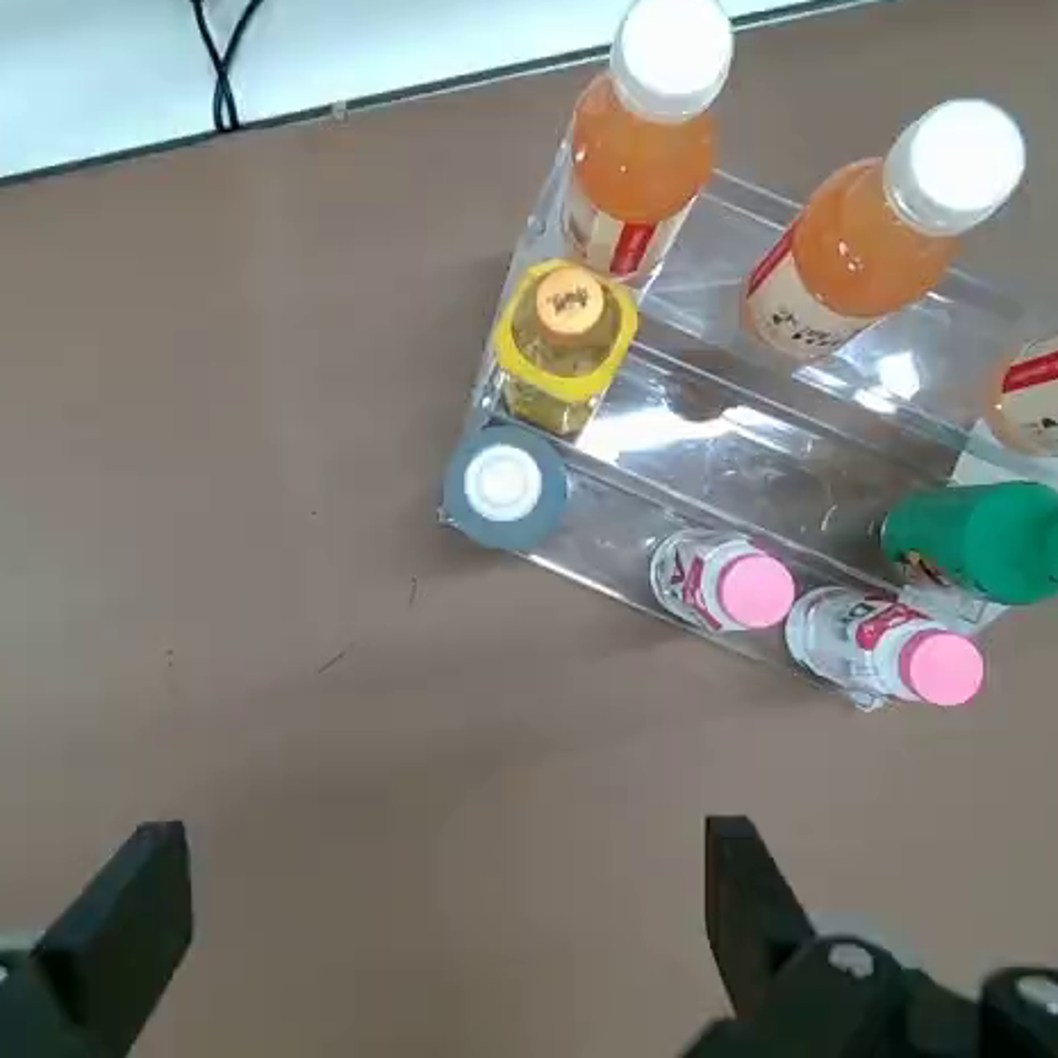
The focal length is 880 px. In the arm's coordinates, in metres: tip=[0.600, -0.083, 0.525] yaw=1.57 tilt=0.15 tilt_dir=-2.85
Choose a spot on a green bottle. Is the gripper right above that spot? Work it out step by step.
Green bottle: at (1009, 540)
Where the gripper would land: (527, 608)
Gap right in the image ≈ 0.247 m
Gap up in the image ≈ 0.048 m
Image right, in the arm's axes = (cos(yaw), sin(yaw)) = (cos(1.57), sin(1.57)) = (0.001, 1.000)
Image up, in the arm's axes = (-sin(yaw), cos(yaw)) = (-1.000, 0.001)
Move = gap right * image right + gap up * image up = 0.247 * (0.001, 1.000) + 0.048 * (-1.000, 0.001) = (-0.048, 0.247) m
New position = tip + move = (0.600, -0.083) + (-0.048, 0.247) = (0.552, 0.164) m
Length of the move = sqrt((-0.048)^2 + 0.247^2) = 0.252 m
Lined up (within 0.02 m)? 0.252 >= 0.02, so no
